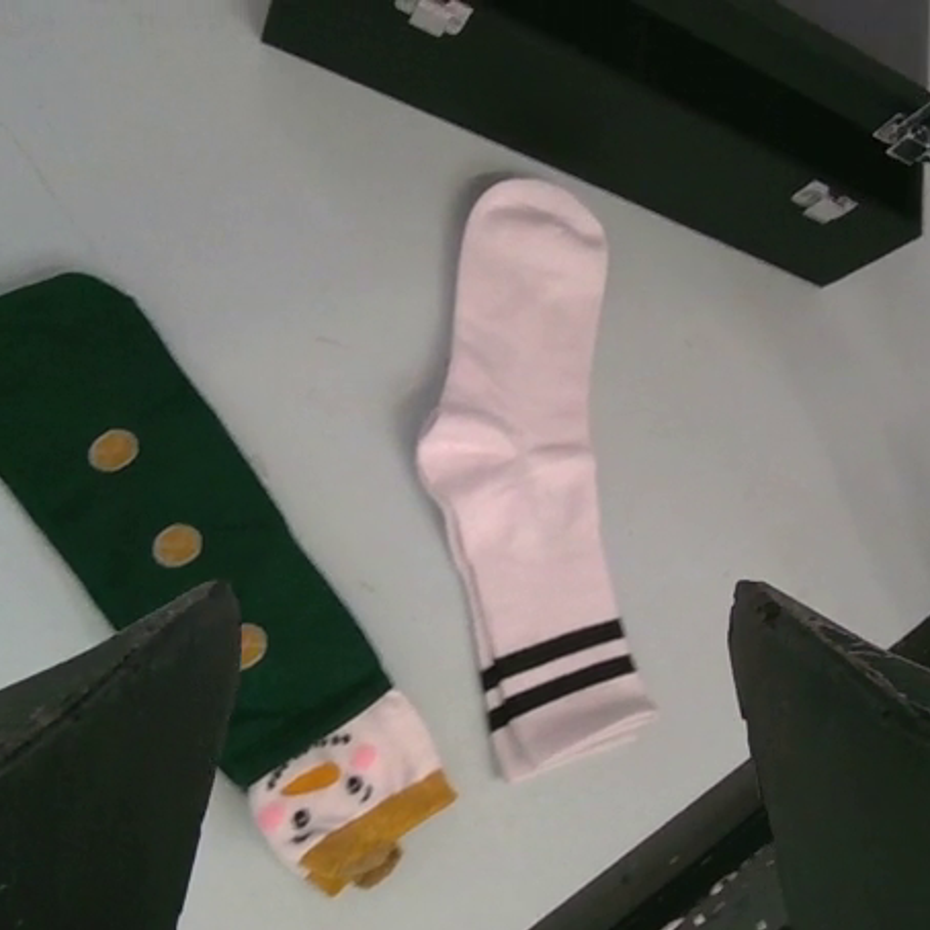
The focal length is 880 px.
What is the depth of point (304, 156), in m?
0.414
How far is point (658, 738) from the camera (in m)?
0.437
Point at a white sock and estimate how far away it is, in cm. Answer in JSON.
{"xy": [502, 455], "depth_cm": 41.6}
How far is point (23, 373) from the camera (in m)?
0.335
